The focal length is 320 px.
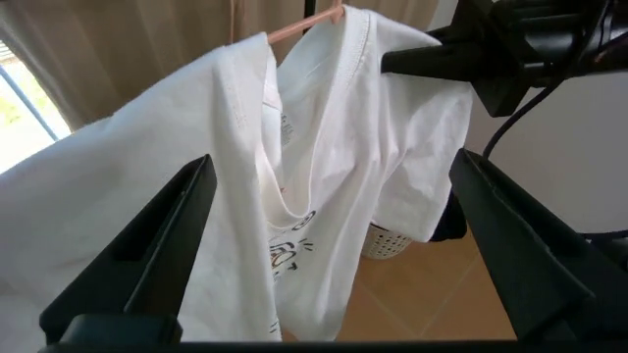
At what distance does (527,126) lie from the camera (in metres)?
1.428

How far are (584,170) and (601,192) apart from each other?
0.112 metres

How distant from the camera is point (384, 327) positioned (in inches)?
49.88

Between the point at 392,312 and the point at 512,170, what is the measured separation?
93.5 centimetres

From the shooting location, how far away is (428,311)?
52.01 inches

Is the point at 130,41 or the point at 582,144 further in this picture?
the point at 582,144

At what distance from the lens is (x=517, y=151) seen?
4.999 feet

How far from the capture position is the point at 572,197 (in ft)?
4.578

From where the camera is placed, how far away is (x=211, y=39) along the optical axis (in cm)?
69.6

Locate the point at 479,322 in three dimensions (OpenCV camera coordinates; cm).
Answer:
(70.4, 61.2, 130.7)

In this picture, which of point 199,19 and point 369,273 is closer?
point 199,19

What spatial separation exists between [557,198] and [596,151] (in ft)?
0.933

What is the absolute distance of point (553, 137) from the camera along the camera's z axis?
1.360m

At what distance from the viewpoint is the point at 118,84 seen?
0.658 meters

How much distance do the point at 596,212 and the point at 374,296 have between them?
1020mm

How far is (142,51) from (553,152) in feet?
5.282

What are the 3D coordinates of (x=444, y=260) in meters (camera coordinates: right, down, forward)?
(0.634, 0.399, 1.487)

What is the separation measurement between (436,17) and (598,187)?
983 mm

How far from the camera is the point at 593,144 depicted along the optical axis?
1256 mm

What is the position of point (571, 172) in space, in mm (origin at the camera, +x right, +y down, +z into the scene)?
(1133, -16, 1358)
